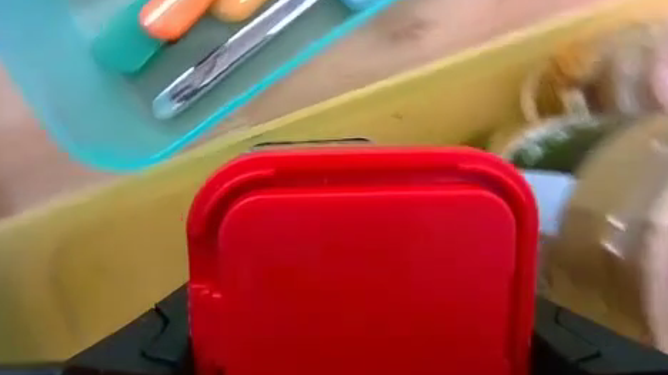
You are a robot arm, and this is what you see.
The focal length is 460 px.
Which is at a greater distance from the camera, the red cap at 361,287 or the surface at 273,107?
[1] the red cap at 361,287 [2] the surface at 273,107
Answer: 2
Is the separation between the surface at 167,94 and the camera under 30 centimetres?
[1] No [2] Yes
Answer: 2
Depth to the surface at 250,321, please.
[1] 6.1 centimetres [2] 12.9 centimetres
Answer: 1
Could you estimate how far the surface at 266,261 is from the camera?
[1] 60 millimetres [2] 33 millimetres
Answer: 1
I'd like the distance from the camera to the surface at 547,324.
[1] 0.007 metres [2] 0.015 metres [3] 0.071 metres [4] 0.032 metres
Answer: 3
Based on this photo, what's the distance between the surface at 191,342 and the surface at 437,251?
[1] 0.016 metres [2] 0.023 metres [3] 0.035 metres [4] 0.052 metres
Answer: 3
